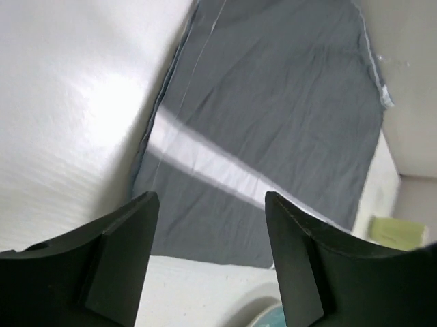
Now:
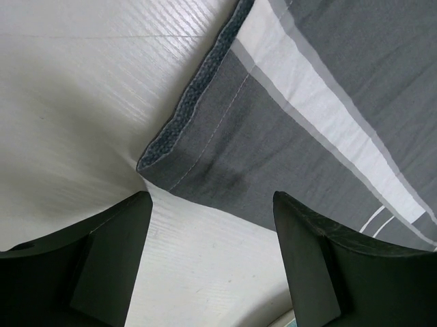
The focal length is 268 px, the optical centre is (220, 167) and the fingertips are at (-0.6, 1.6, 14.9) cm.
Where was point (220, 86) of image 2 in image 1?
[145, 171]
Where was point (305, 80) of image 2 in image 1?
[200, 153]
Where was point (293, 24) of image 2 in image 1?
[182, 125]
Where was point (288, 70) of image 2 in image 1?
[186, 151]
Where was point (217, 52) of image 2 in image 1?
[139, 153]
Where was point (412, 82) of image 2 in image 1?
[274, 138]
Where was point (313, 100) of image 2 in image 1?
[209, 164]
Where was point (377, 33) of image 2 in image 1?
[239, 116]
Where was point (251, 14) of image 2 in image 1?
[154, 127]
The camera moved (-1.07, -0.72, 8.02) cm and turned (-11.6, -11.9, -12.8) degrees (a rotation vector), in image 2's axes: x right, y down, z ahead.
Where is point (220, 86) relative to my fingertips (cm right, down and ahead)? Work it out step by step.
Match in image 1: (145, 171)
Lens distortion: small
With the camera's turn undone = (145, 171) rotated by (11.6, 11.9, 12.8) degrees = (208, 107)
Disparity in y = 107 − 86 = 21 px
Pixels from centre = 107 − 167 = -60 px
Depth = (focal length × move down − pixels from centre × move ahead) ÷ disparity = (268 × (-0.72) − (-60) × 8.02) ÷ 21 = (-192.96 − (-481.2)) ÷ 21 = 288.24 ÷ 21 = 13.7 cm
Right of the camera = (x − centre x) × depth ÷ focal length = (220 − 220) × 13.7 ÷ 268 = 0.0 cm
Down from the camera = (y − centre y) × depth ÷ focal length = (86 − 167) × 13.7 ÷ 268 = -4.1 cm
From the fingertips = (right, down, depth) − fingertips = (0.0, -4.1, 13.7) − (-0.6, 1.6, 14.9) = (0.6, -5.7, -1.2) cm
Between the fingers? no
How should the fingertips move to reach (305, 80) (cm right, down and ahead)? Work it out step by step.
Match in image 1: (200, 153)
Lens distortion: small
With the camera's turn undone = (200, 153) rotated by (11.6, 11.9, 12.8) degrees = (266, 99)
Disparity in x = 266 − 305 = -39 px
Pixels from centre = 266 − 220 = 46 px
Depth = (focal length × move right − pixels from centre × move ahead) ÷ disparity = (268 × (-1.07) − 46 × 8.02) ÷ (-39) = (-286.76 − 368.92) ÷ (-39) = -655.68 ÷ (-39) = 16.8 cm
Right of the camera = (x − centre x) × depth ÷ focal length = (305 − 220) × 16.8 ÷ 268 = 5.3 cm
Down from the camera = (y − centre y) × depth ÷ focal length = (80 − 167) × 16.8 ÷ 268 = -5.5 cm
From the fingertips = (right, down, depth) − fingertips = (5.3, -5.5, 16.8) − (-0.6, 1.6, 14.9) = (5.9, -7.1, 1.9) cm
Between the fingers? no
